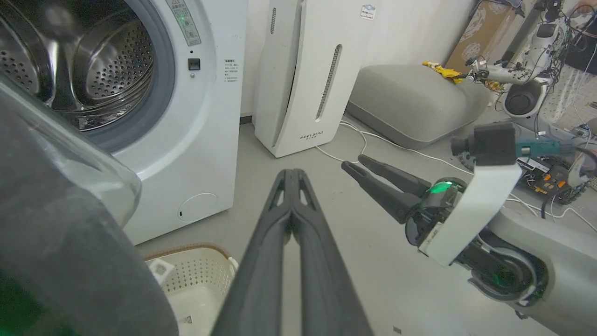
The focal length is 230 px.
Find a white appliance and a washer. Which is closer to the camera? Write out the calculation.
White appliance: at (318, 34), depth ~ 72.4 cm
Washer: at (129, 63), depth ~ 60.2 cm
Depths: 60.2 < 72.4
Closer to the camera: washer
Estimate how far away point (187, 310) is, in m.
0.512
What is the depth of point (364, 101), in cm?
144.2
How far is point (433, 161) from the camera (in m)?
1.318
